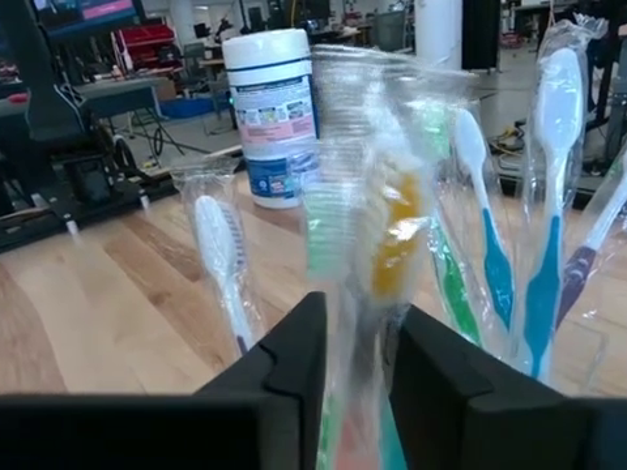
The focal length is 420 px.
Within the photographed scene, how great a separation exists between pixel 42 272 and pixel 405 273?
531mm

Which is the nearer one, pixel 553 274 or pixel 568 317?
pixel 553 274

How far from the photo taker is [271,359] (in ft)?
0.227

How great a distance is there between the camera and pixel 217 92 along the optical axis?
5.400m

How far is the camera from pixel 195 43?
207.75 inches

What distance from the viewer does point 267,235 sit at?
50.2 cm

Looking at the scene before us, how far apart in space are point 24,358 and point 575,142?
40.9cm

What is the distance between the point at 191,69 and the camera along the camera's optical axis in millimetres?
5435

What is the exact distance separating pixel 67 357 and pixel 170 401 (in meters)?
0.370

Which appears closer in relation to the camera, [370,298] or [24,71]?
[370,298]

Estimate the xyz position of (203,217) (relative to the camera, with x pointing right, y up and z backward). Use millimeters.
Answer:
(-41, 7, -159)

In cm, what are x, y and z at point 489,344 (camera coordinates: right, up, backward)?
(7.6, -4.7, -18.4)

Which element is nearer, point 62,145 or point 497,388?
point 497,388

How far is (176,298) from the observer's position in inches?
15.91

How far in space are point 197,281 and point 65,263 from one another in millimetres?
198

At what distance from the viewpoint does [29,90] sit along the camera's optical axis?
53.5 cm

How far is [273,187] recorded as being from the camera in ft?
1.828

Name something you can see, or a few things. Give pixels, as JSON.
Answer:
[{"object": "clear-wrapped toothbrush", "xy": [380, 235]}]
